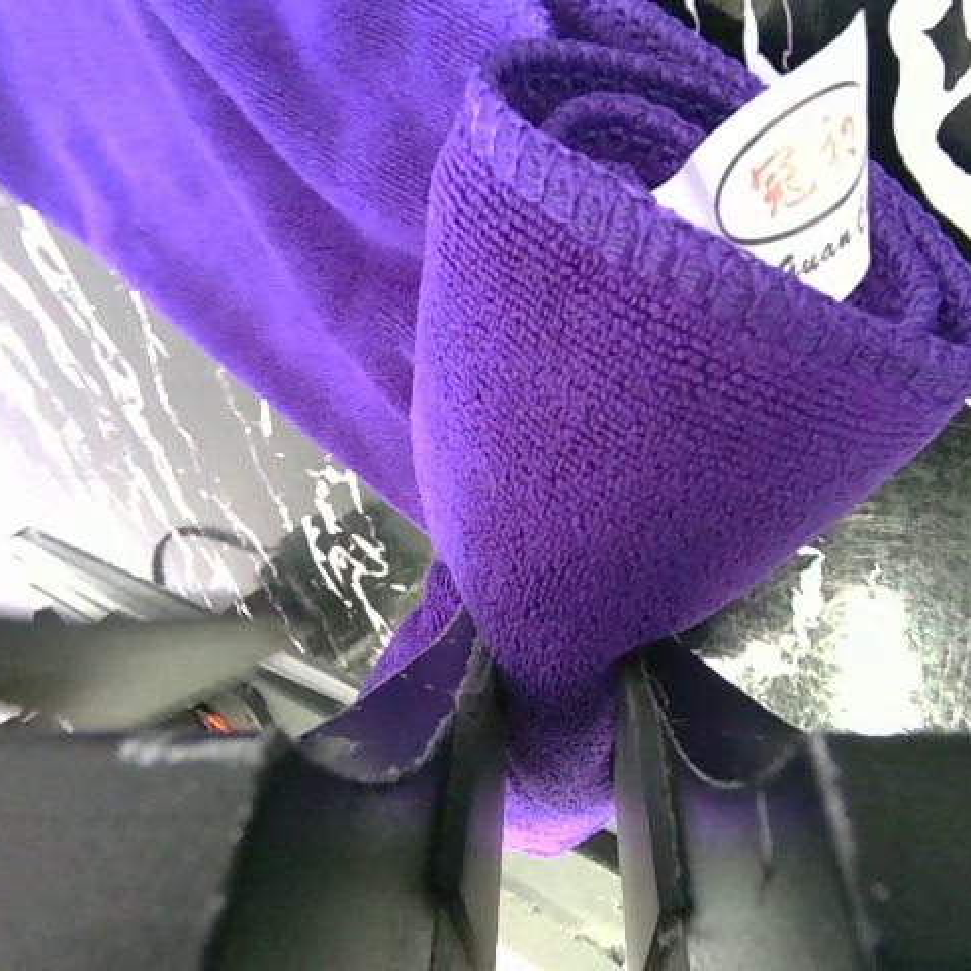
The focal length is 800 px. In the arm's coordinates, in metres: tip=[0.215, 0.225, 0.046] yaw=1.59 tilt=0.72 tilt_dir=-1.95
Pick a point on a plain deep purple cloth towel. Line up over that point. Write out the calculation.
Plain deep purple cloth towel: at (615, 413)
Going straight down, the gripper lands at: (664, 507)
Offset right in the picture ≈ 0.027 m (as if seen from straight overhead; perspective puts the point's pixel left of the landing spot)
Offset up in the picture ≈ 0.058 m
Picture right, in the arm's axes = (cos(yaw), sin(yaw)) = (cos(1.59), sin(1.59)) = (-0.019, 1.000)
Picture up, in the arm's axes = (-sin(yaw), cos(yaw)) = (-1.000, -0.019)
Move = offset right × picture right + offset up × picture up = 0.027 × (-0.019, 1.000) + 0.058 × (-1.000, -0.019) = (-0.059, 0.026) m
New position = tip + move = (0.215, 0.225) + (-0.059, 0.026) = (0.156, 0.251) m
Length of the move = √((-0.059)² + 0.026²) = 0.064 m
Lined up before moving (within 0.02 m)? 0.064 ≥ 0.02, so no
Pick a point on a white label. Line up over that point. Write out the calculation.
White label: at (773, 183)
Going straight down, the gripper lands at: (664, 507)
Offset right in the picture ≈ 0.027 m
Offset up in the picture ≈ 0.077 m
Picture right, in the arm's axes = (cos(yaw), sin(yaw)) = (cos(1.59), sin(1.59)) = (-0.019, 1.000)
Picture up, in the arm's axes = (-sin(yaw), cos(yaw)) = (-1.000, -0.019)
Move = offset right × picture right + offset up × picture up = 0.027 × (-0.019, 1.000) + 0.077 × (-1.000, -0.019) = (-0.078, 0.026) m
New position = tip + move = (0.215, 0.225) + (-0.078, 0.026) = (0.137, 0.251) m
Length of the move = √((-0.078)² + 0.026²) = 0.082 m
Lined up before moving (within 0.02 m)? 0.082 ≥ 0.02, so no
